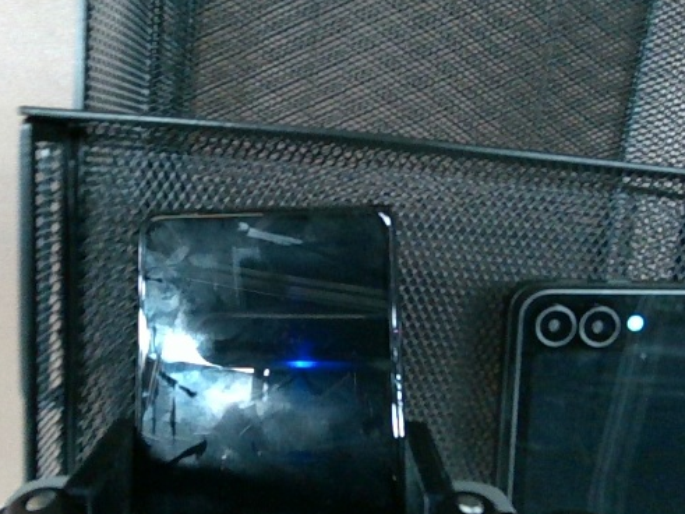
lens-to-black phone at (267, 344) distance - 14 cm.
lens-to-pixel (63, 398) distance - 17 cm.
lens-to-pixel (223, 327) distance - 14 cm.
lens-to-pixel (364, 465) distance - 14 cm.
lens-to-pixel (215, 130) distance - 14 cm.
